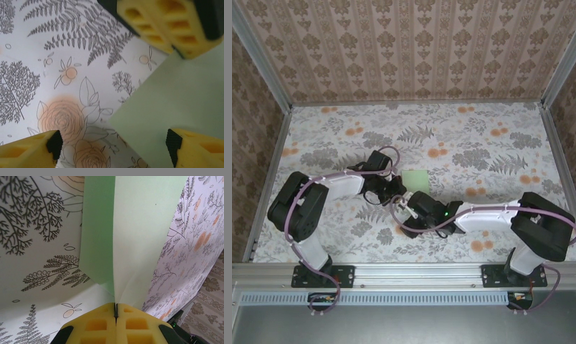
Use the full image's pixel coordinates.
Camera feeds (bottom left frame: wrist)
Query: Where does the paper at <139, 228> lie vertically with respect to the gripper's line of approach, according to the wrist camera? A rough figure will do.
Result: A correction of 49 millimeters up.
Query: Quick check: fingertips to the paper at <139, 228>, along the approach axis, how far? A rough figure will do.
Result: 31 millimeters or so.
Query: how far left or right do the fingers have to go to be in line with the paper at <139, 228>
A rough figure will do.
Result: Best guess: 18 millimeters right.
